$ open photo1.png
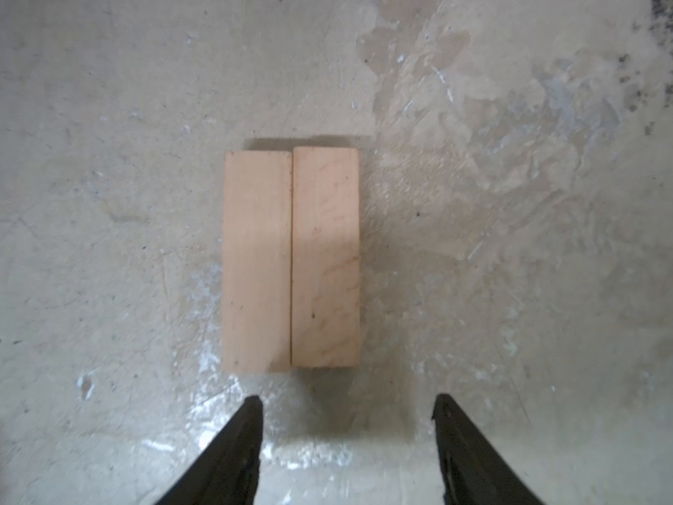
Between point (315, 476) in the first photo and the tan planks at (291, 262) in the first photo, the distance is 83 mm.
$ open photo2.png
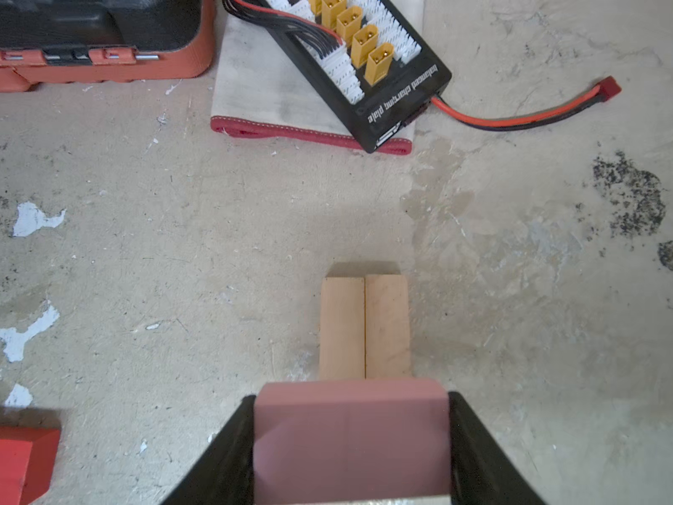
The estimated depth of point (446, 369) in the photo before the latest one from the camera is 117 mm.
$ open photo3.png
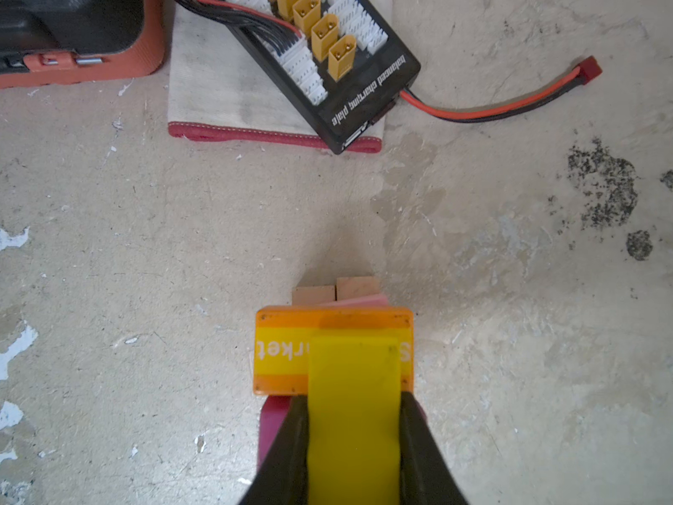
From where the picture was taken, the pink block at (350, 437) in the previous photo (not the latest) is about 87 mm away.
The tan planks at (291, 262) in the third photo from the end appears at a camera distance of 104 mm.
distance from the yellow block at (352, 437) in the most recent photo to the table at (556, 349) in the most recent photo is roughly 167 mm
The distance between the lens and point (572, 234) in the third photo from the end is 119 mm.
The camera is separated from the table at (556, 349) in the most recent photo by 175 mm.
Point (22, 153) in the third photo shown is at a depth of 184 mm.
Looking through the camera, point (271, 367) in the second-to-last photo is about 166 mm away.
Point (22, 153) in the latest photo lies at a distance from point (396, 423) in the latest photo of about 258 mm.
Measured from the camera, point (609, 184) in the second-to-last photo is 185 mm away.
